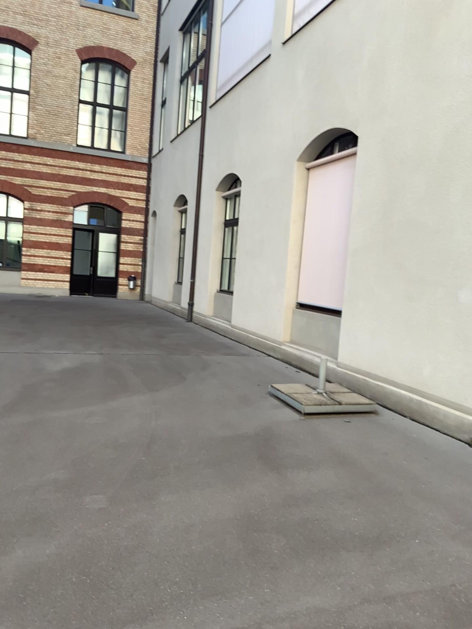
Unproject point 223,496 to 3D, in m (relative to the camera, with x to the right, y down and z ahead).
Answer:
(-0.08, 1.14, 3.28)

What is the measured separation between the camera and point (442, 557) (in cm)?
272

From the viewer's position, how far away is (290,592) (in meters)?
2.35

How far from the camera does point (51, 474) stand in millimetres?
3467

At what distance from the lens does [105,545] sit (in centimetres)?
263

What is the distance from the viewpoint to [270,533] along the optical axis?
2.85 metres

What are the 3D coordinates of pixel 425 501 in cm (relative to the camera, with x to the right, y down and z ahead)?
(121, 121, 339)

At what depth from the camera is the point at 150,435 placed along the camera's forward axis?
433 cm

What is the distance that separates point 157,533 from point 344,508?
1157 millimetres

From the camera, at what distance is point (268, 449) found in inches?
164

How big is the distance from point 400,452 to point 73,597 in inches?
115

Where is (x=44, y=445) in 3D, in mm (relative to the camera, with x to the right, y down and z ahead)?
(-1450, 994, 3971)

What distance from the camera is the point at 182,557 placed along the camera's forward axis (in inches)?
101

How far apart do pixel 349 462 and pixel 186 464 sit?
1.24 m

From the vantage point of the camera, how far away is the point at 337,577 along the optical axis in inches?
97.5
